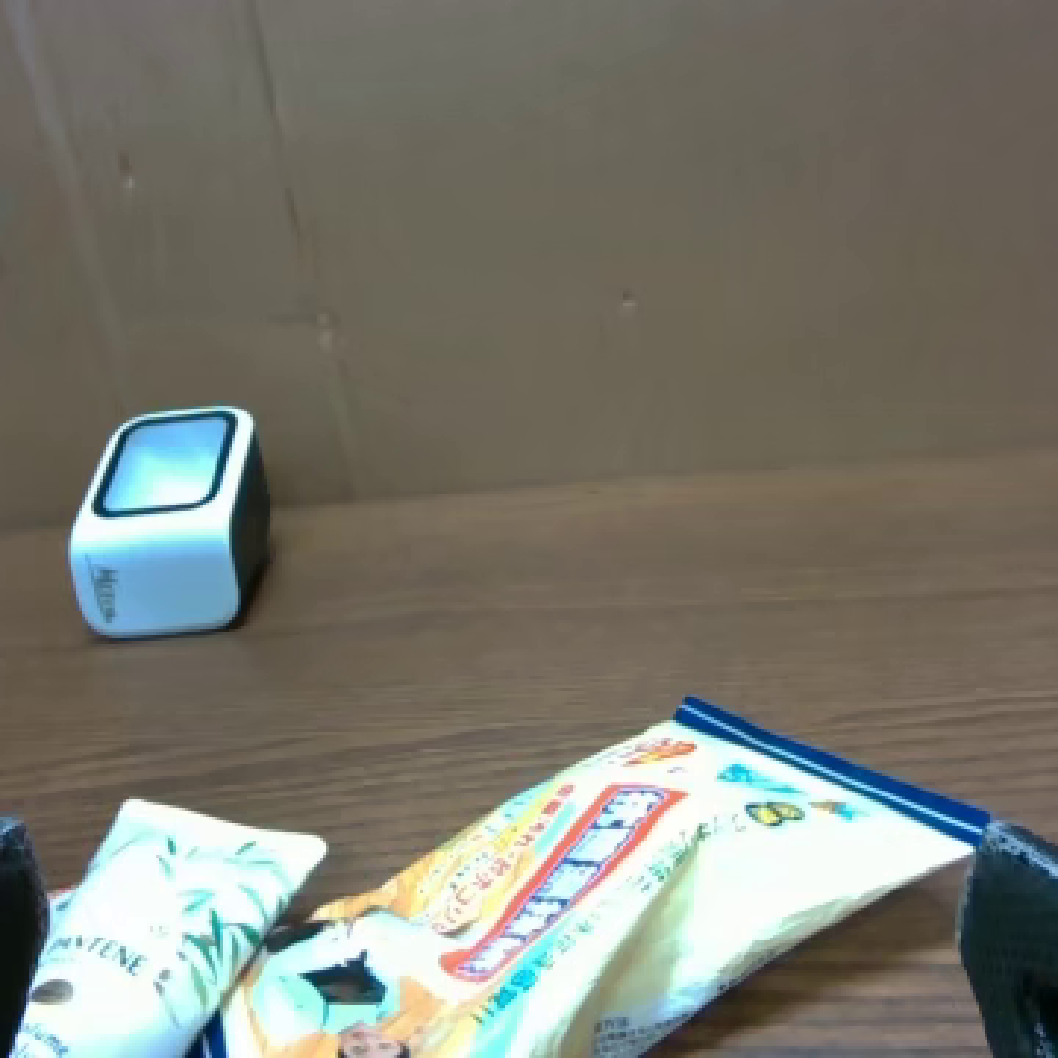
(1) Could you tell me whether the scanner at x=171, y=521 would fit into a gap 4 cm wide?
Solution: no
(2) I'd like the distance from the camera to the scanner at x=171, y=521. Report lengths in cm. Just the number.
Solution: 50.1
